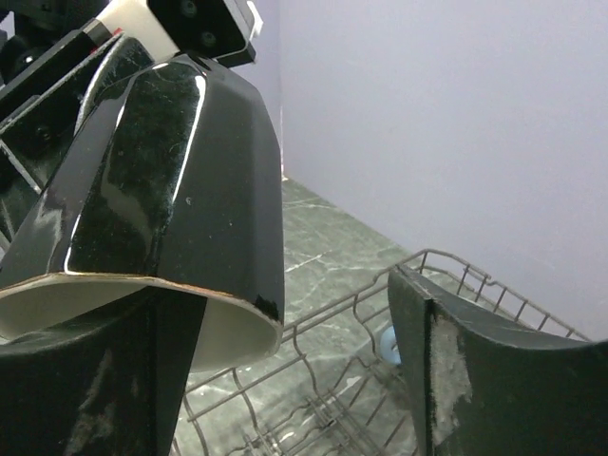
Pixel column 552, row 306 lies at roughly 53.1cm from the camera.
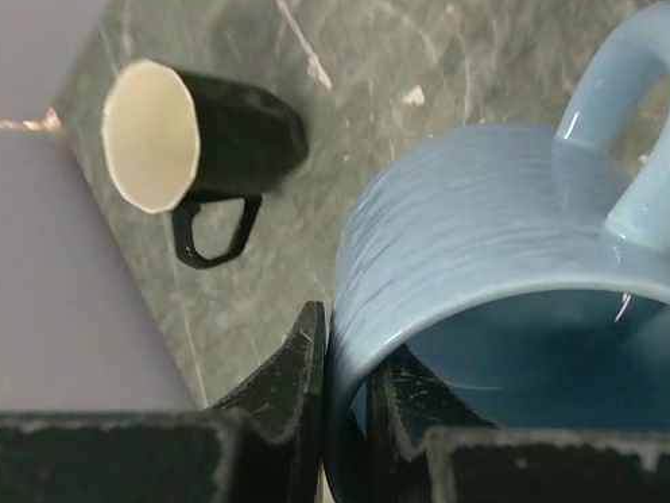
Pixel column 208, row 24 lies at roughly 41.6cm from the camera.
